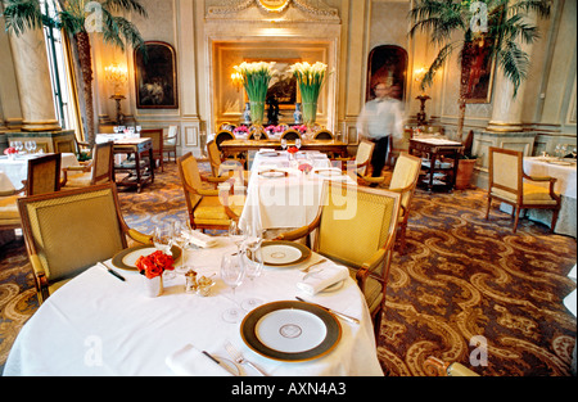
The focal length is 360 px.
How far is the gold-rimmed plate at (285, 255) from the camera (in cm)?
161.2
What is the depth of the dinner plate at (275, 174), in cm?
313.7
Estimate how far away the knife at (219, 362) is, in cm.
92.8
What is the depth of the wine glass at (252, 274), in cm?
126.8
